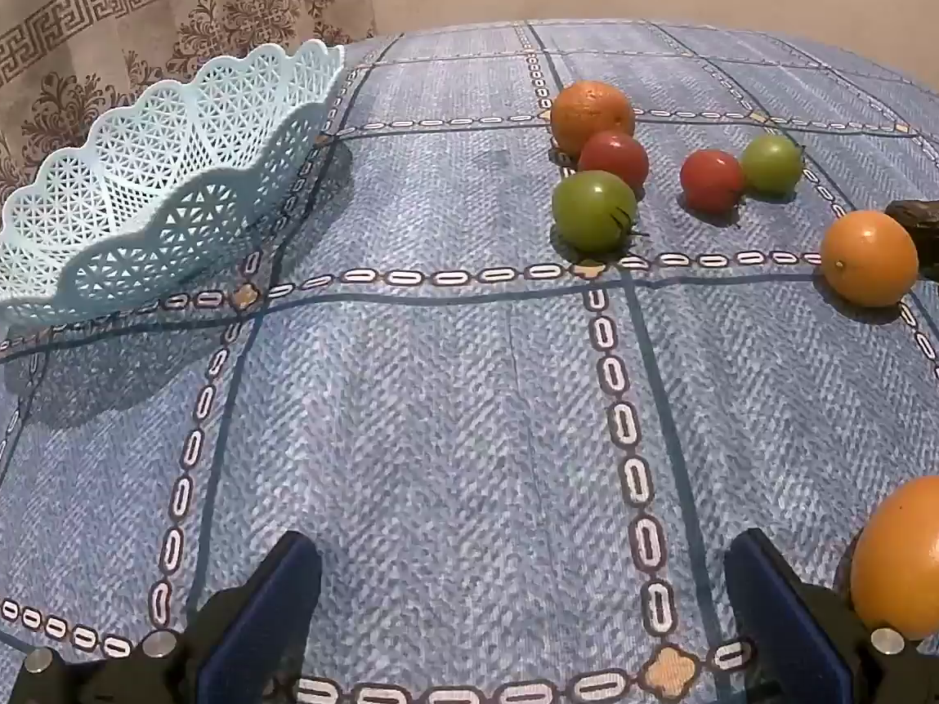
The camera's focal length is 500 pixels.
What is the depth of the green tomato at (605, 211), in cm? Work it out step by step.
Actual size ≈ 2.9 cm
Opposite edges: (552, 211), (636, 211)
Size in pixels = 636 − 552 = 84 px
Distance from the camera = focal length × actual size ÷ size in pixels = 500 × 2.9 ÷ 84 = 17.3 cm
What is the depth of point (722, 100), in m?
0.257
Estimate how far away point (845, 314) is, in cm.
15.3
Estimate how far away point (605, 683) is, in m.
0.095
